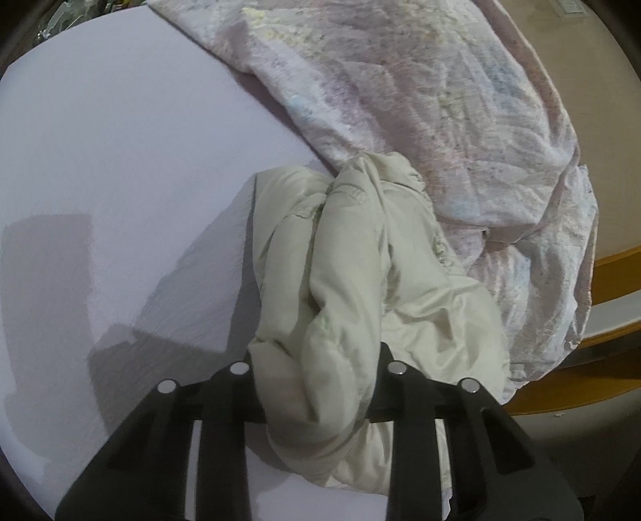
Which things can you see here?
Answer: A bunched-up cream padded item, a crumpled pale multicoloured cloth, a pale lavender surface and a black gripper.
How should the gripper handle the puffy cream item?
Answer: Take a firm but gentle hold of a thick gathered fold and lift slowly so the fabric doesn't snag or slip out.
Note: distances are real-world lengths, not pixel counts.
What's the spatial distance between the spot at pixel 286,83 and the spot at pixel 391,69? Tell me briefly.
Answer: approx 99 millimetres
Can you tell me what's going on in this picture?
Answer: Seen from above, a black two-jawed gripper is around a bunched cream padded item on a pale lavender surface, next to a crumpled, softly coloured patterned cloth.
